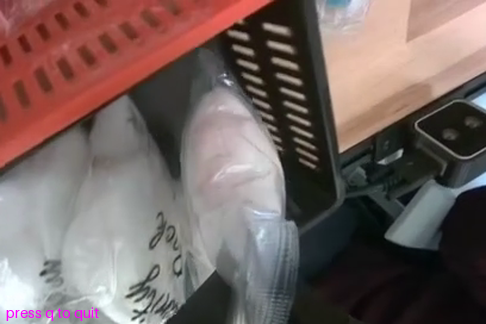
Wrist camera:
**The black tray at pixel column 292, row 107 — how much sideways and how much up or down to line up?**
2.2 cm right and 4.3 cm up.

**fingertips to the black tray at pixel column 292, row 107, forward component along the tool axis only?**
7.7 cm.

